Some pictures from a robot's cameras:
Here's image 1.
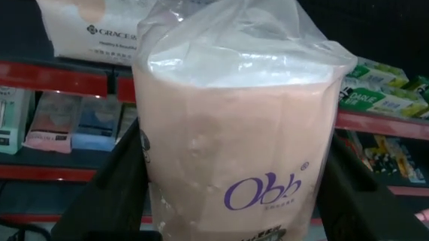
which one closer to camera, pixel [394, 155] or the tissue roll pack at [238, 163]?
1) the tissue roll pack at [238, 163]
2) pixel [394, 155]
1)
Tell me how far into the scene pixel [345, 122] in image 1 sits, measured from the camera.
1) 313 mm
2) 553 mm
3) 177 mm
2)
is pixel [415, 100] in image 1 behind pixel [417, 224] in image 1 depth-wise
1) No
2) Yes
2)
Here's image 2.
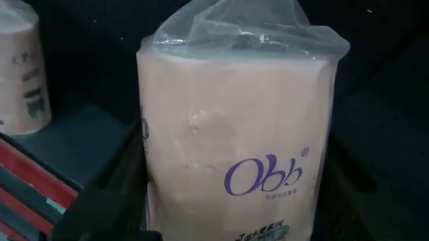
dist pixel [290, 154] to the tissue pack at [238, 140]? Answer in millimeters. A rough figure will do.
19 mm
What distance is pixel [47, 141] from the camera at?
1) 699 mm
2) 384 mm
2)
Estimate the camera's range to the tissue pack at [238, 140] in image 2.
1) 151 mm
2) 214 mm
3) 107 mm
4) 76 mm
4)
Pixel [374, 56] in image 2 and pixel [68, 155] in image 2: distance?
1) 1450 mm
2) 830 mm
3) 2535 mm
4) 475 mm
4)
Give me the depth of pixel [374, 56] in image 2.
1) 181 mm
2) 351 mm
2)
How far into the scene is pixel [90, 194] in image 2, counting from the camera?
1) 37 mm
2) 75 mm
2)
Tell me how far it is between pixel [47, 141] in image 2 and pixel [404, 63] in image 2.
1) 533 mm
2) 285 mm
1)
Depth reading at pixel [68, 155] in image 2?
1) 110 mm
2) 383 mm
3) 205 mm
2)
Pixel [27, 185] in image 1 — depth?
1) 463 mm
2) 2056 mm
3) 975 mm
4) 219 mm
3)
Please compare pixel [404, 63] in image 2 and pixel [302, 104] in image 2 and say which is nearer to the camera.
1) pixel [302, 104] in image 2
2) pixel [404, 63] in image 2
1)
